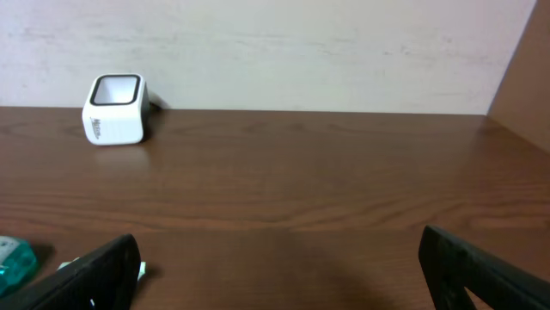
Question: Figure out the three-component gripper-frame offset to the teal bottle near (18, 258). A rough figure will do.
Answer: left: 223 millimeters, down: 113 millimeters, forward: 108 millimeters

